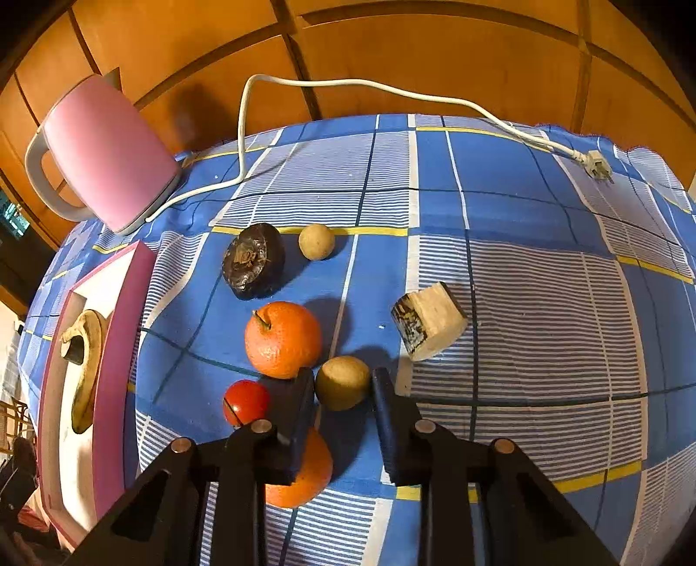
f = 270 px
<question>Between pixel <181, 478> and pixel <484, 412>, which is further from where the shot was taken?
[A] pixel <484, 412>
[B] pixel <181, 478></question>
<answer>[A]</answer>
<question>From where this photo was taken, how far away is pixel <307, 137>?
[A] 126.2 centimetres
[B] 272.0 centimetres
[C] 27.2 centimetres
[D] 58.6 centimetres</question>
<answer>[C]</answer>
<question>Please verify whether the lens is less than 32 centimetres from pixel <256, 374>.
[A] Yes
[B] No</question>
<answer>[A]</answer>
<question>Estimate the distance from the camera to pixel <185, 366>.
[A] 9.8 centimetres
[B] 14.7 centimetres</question>
<answer>[B]</answer>
